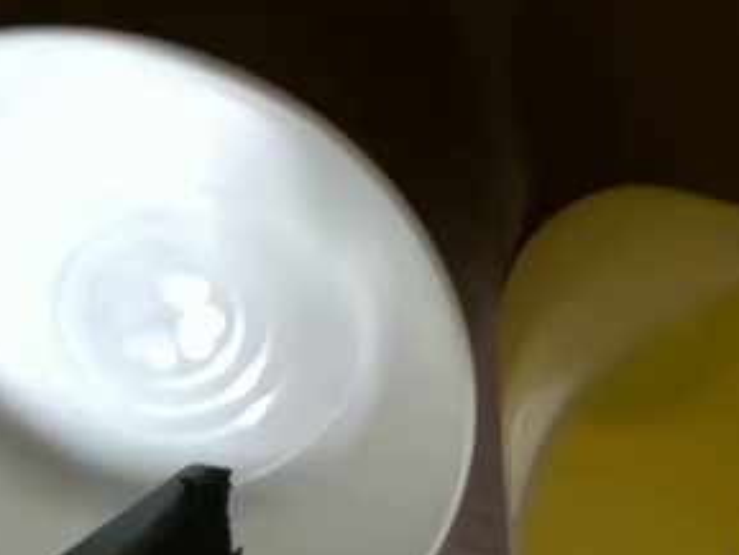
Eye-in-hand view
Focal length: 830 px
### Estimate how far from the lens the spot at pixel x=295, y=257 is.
about 18cm

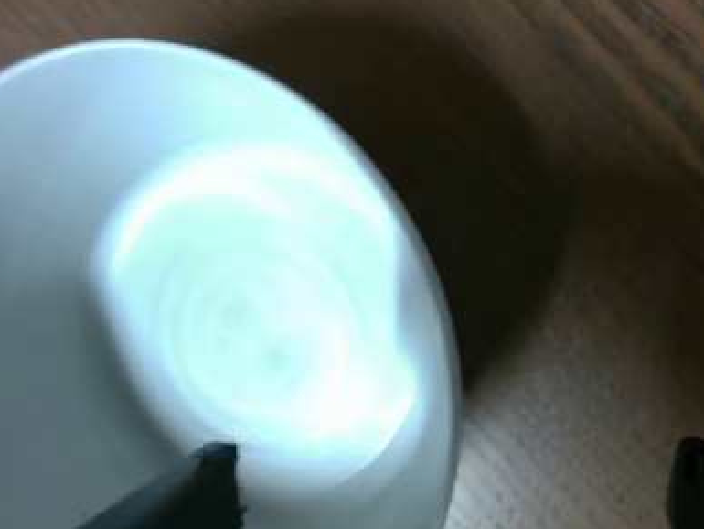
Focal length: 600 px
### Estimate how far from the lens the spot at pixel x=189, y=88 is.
about 12cm

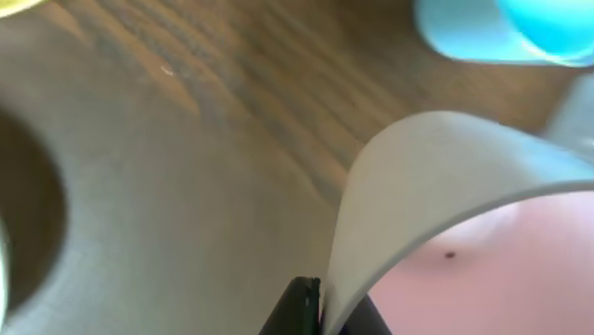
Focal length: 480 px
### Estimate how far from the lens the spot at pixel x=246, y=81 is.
about 25cm

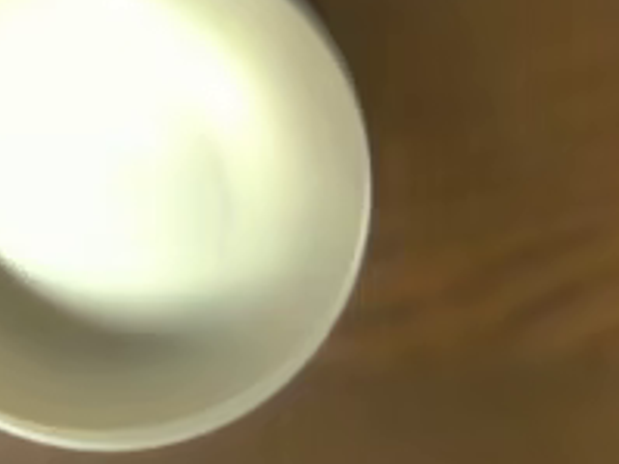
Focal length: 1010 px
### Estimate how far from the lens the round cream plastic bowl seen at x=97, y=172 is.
about 38cm

